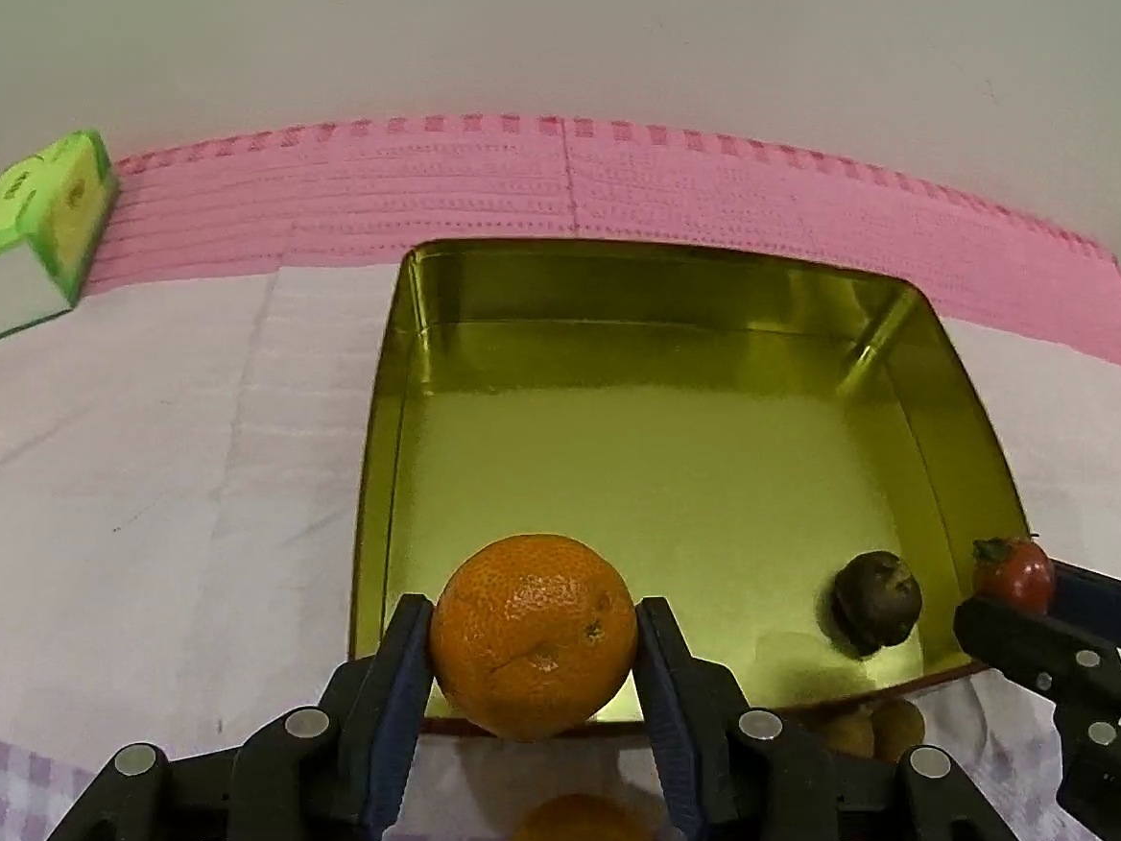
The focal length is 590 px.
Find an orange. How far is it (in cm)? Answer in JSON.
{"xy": [530, 640], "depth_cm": 10.1}
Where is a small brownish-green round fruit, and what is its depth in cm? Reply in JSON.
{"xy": [898, 719], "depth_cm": 15.9}
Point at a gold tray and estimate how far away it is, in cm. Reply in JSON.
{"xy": [738, 424], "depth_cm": 24.0}
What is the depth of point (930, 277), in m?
0.309
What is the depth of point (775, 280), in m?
0.235
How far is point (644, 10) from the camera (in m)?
0.292
